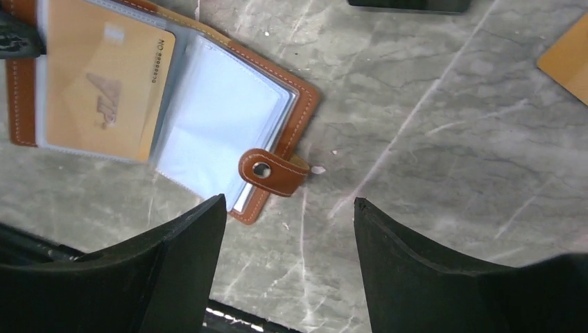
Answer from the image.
If the orange-gold card at (109, 51) were spun around to face directly toward the metal snap stud, which side of the picture would it be facing, right or left?
Answer: right
In the camera image, which way does the gripper travel when it goes straight from the orange-gold card at (109, 51) over to the metal snap stud: left or right?
Answer: right
Measuring distance in pixels from the image's bottom edge, which of the orange-gold card at (109, 51) or the metal snap stud is closer?
Answer: the metal snap stud
